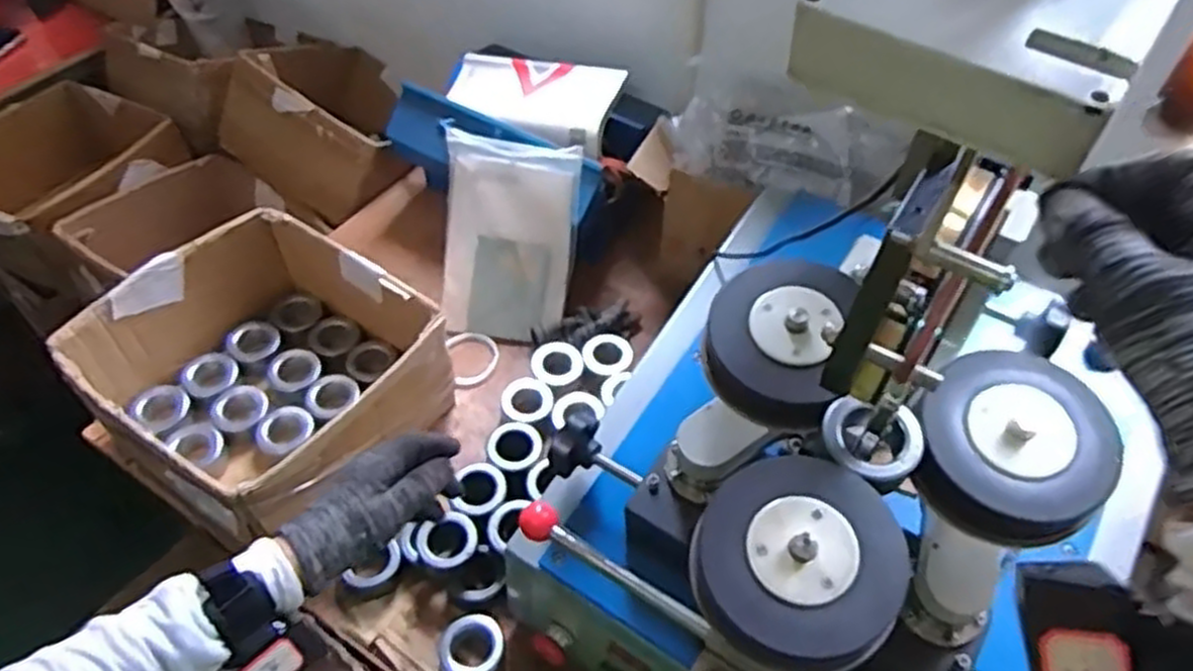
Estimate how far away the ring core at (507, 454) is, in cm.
98.7
